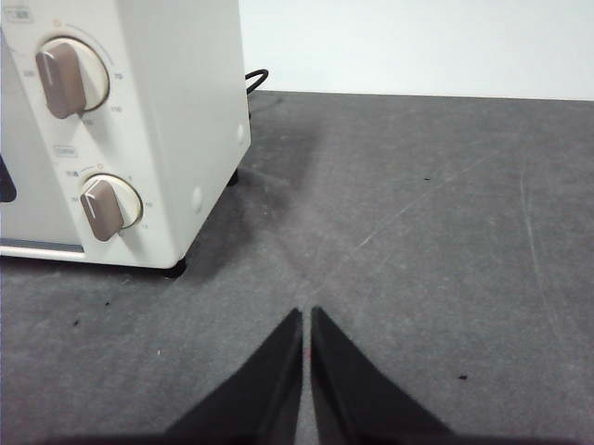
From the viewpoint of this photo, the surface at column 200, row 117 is 291 millimetres away.
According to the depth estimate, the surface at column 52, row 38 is 201 millimetres from the camera.
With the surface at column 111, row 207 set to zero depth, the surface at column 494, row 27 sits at 350 millimetres.
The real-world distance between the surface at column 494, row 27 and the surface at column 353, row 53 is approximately 200 millimetres.
